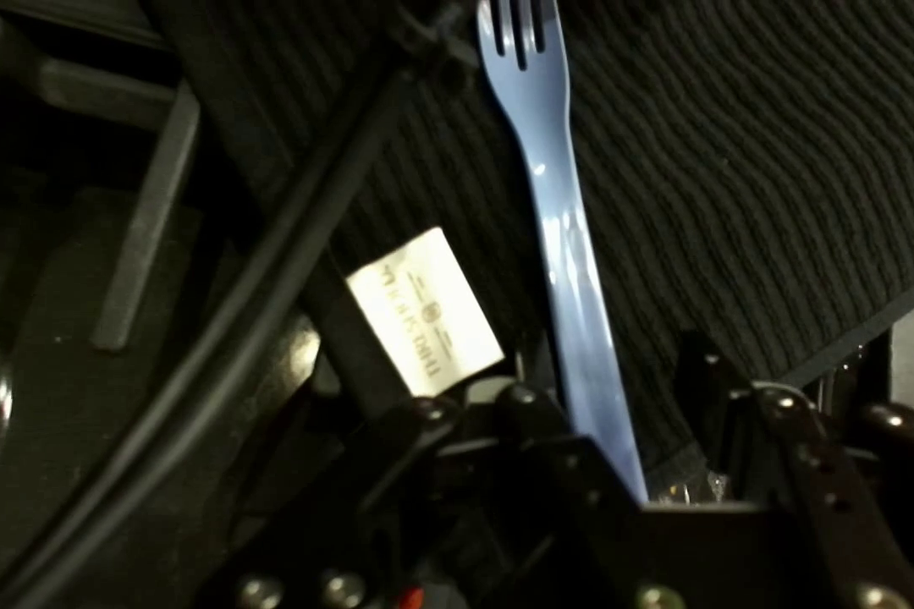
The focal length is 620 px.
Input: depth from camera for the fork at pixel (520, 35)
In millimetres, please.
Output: 195
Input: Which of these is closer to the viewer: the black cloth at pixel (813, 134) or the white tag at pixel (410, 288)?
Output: white tag
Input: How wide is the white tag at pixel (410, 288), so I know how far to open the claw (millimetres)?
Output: 29
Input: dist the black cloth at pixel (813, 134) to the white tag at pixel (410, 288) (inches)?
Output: 5.5
